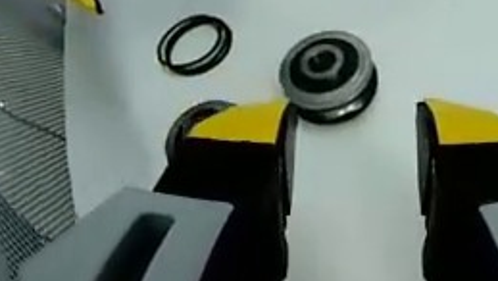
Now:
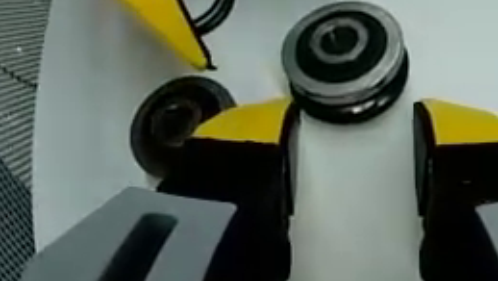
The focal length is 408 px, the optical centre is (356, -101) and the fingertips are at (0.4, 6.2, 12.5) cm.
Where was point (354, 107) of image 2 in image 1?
[338, 111]
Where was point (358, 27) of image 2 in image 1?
[336, 51]
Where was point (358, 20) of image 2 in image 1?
[335, 45]
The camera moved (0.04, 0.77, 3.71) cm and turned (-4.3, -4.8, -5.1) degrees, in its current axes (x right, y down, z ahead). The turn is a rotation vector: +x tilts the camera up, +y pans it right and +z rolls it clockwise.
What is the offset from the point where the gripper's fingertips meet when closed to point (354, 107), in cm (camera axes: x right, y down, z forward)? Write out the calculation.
Same point in image 1: (338, 111)
Lens distortion: too large to triangulate
Depth: about 11.7 cm
Right of the camera: about -0.1 cm
Down from the camera: about 6.6 cm
Offset = (right, down, depth) - fingertips = (-0.1, 6.6, 11.7) - (0.4, 6.2, 12.5) = (-0.5, 0.4, -0.8) cm
Between the fingers? yes
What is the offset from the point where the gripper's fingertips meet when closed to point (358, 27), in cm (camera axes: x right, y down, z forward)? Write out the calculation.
Same point in image 1: (336, 51)
Lens distortion: too large to triangulate
Depth: about 13.4 cm
Right of the camera: about 0.1 cm
Down from the camera: about 4.4 cm
Offset = (right, down, depth) - fingertips = (0.1, 4.4, 13.4) - (0.4, 6.2, 12.5) = (-0.3, -1.8, 0.9) cm
Between the fingers? no
